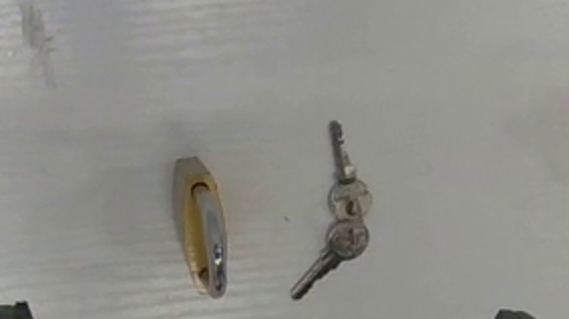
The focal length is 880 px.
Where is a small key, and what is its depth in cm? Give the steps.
Pixel: (348, 235)
Edge pixels: (291, 294), (363, 223)
Size in the image = sqrt((363 - 291)^2 + (294 - 223)^2) = 101 px
Physical size: about 3.5 cm
Distance = focal length * physical size / size in the image = 880 * 3.5 / 101 = 30.5 cm
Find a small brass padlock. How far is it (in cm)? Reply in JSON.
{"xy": [202, 227], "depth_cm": 25.6}
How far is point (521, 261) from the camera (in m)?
0.32
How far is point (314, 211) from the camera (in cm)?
29.7
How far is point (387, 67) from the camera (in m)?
0.29
